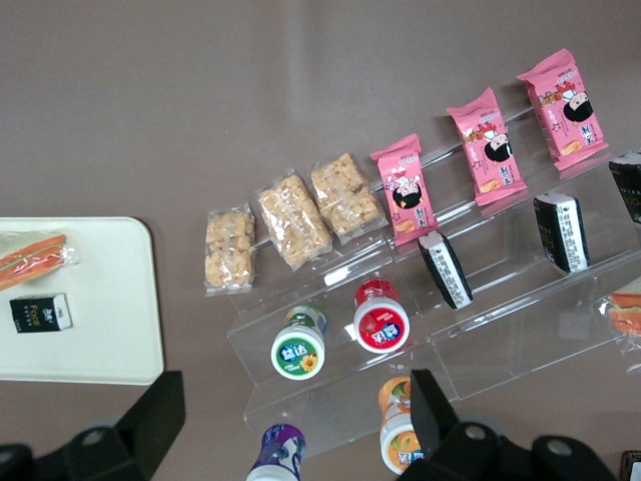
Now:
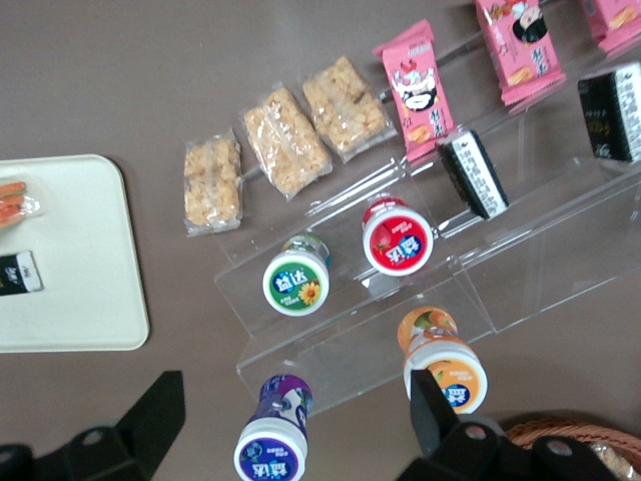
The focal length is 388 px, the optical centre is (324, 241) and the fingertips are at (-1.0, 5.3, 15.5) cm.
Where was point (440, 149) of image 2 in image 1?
[420, 249]
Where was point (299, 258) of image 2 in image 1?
[302, 334]
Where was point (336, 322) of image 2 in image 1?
[328, 383]
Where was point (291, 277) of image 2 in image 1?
[294, 349]
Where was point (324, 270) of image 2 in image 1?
[320, 343]
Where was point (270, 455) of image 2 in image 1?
out of view
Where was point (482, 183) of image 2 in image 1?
[451, 282]
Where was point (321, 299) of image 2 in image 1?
[317, 367]
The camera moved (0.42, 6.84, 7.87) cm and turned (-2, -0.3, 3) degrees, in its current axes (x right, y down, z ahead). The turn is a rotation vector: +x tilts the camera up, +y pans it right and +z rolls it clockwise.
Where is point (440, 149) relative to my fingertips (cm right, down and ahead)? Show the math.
Match in image 1: (420, 249)
Lens distortion: small
Without the rotation = (420, 249) rotated by (2, 0.3, -3) degrees = (422, 230)
Parallax in y = 230 - 149 = 81 px
Pixels from centre = 230 - 241 = -11 px
Depth = (focal length · move down - pixels from centre · move ahead) / parallax = (388 · 6.84 - (-11) · 7.87) / 81 = (2653.92 - (-86.57)) / 81 = 2740.49 / 81 = 33.8 cm
Right of the camera = (x - centre x) · depth / focal length = (440 - 324) · 33.8 / 388 = 10.1 cm
Down from the camera = (y - centre y) · depth / focal length = (149 - 241) · 33.8 / 388 = -8.0 cm
From the fingertips = (right, down, depth) - fingertips = (10.1, -8.0, 33.8) - (-1.0, 5.3, 15.5) = (11.1, -13.3, 18.3) cm
Would the fingertips close on that exact spot? no
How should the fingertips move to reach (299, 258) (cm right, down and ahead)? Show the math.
Match in image 1: (302, 334)
Lens distortion: small
Without the rotation = (302, 334) rotated by (2, 0.3, -3) degrees = (309, 321)
Parallax in y = 321 - 258 = 63 px
Pixels from centre = 321 - 241 = 80 px
Depth = (focal length · move down - pixels from centre · move ahead) / parallax = (388 · 6.84 - 80 · 7.87) / 63 = (2653.92 - 629.6) / 63 = 2024.32 / 63 = 32.1 cm
Right of the camera = (x - centre x) · depth / focal length = (299 - 324) · 32.1 / 388 = -2.1 cm
Down from the camera = (y - centre y) · depth / focal length = (258 - 241) · 32.1 / 388 = 1.4 cm
From the fingertips = (right, down, depth) - fingertips = (-2.1, 1.4, 32.1) - (-1.0, 5.3, 15.5) = (-1.1, -3.9, 16.6) cm
Would the fingertips close on that exact spot? no
